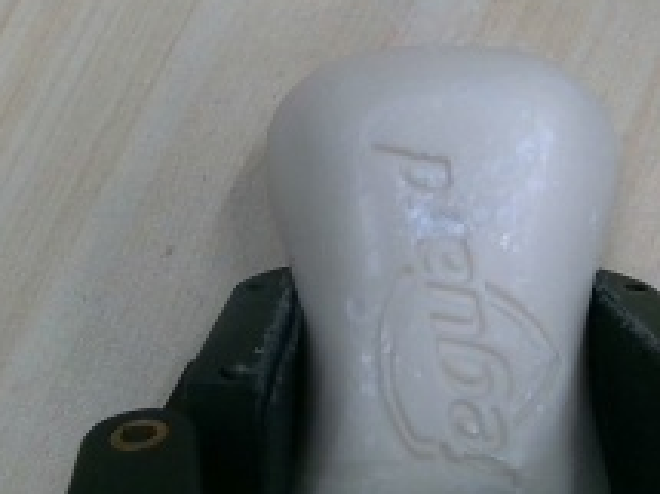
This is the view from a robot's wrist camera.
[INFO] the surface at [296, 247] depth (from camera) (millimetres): 83
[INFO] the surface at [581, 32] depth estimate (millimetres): 122
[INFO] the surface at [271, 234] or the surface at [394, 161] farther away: surface at [271, 234]
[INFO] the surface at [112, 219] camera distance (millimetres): 121
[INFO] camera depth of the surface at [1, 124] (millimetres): 127
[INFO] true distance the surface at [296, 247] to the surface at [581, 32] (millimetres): 76
